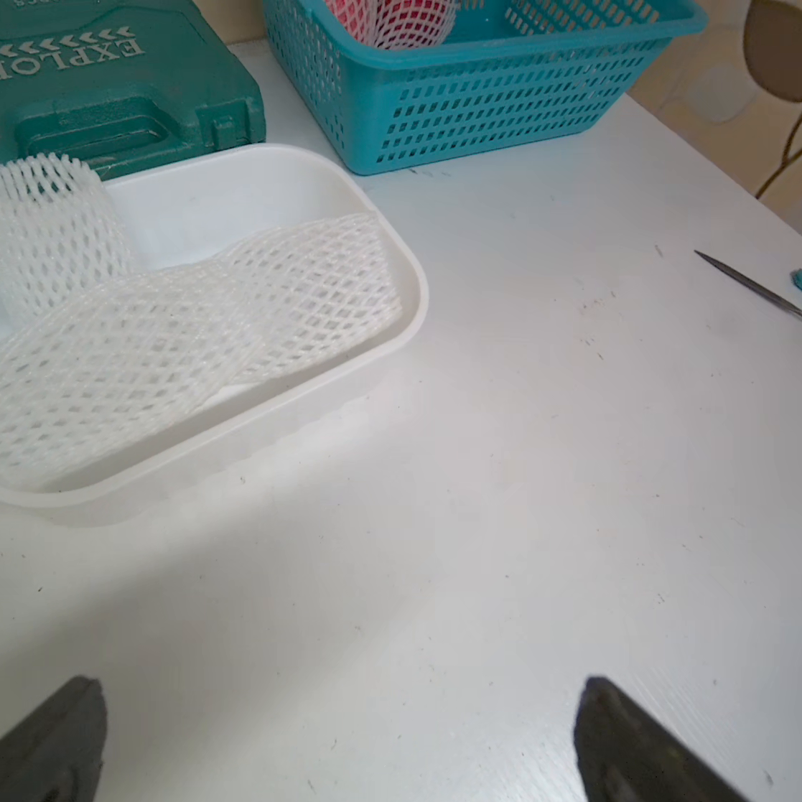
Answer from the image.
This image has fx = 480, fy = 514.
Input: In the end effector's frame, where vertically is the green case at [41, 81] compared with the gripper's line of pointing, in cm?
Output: up 13.6
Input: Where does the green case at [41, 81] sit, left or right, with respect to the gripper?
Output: left
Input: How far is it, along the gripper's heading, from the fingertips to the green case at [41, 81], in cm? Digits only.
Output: 31.7
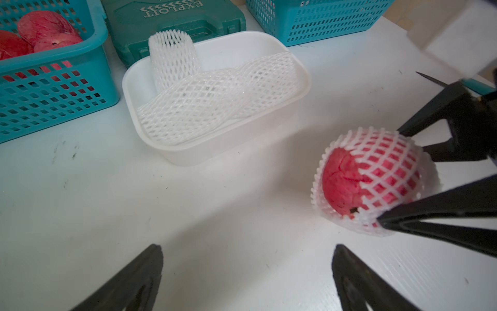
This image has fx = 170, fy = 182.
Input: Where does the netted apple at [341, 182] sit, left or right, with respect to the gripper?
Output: right
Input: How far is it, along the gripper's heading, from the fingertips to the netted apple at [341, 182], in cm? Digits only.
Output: 6.8
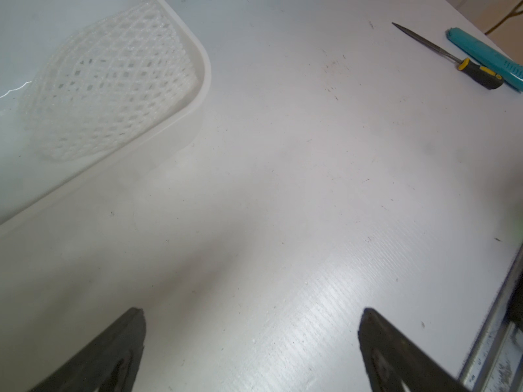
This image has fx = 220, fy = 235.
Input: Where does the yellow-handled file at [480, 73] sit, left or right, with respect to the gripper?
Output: right
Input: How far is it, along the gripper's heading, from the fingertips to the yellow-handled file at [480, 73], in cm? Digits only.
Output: 28.8
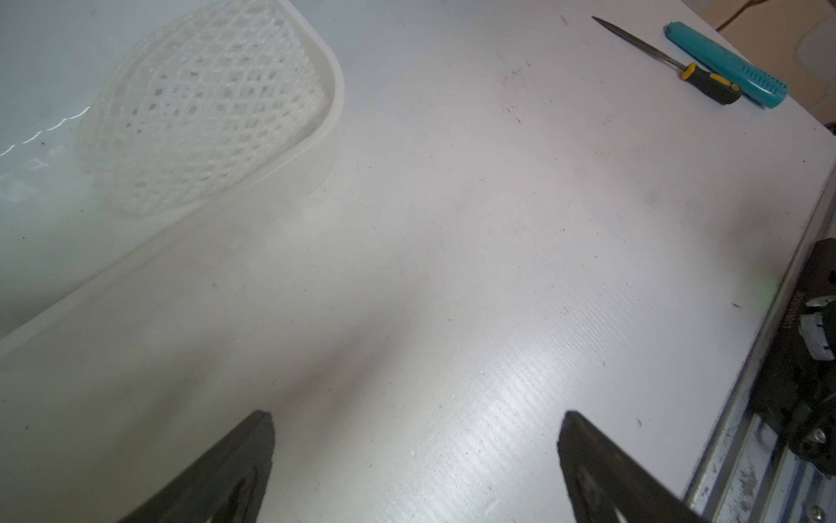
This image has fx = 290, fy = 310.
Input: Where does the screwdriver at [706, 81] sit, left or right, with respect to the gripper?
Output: right
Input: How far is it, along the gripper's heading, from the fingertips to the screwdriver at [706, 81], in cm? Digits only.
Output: 29.4
